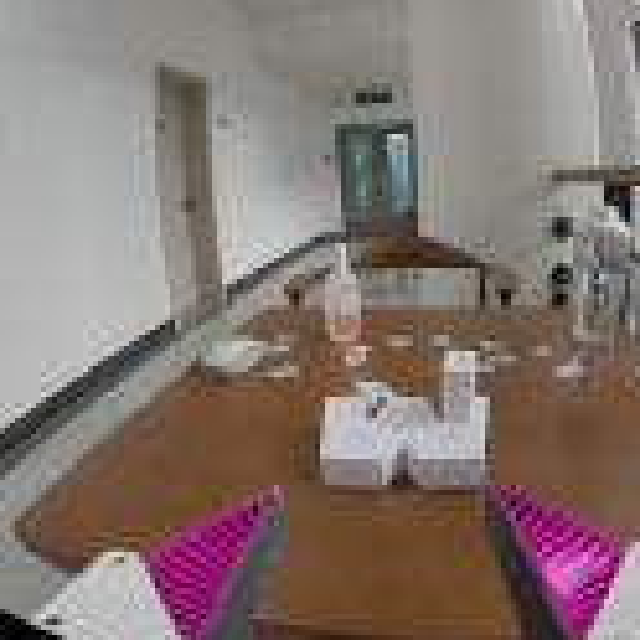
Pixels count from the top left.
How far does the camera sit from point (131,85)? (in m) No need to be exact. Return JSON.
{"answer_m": 2.6}

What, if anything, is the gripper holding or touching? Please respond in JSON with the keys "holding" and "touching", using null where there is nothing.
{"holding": null, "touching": null}

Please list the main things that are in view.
Table, chair, bottles, white block-like object, computer mouse, small flat pieces, doors, gripper fingers

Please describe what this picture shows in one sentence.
A gripper with two magenta ribbed fingers faces a brown wooden table bearing a white block-like object, bottles and small scattered pieces, with a chair and a corridor beyond.

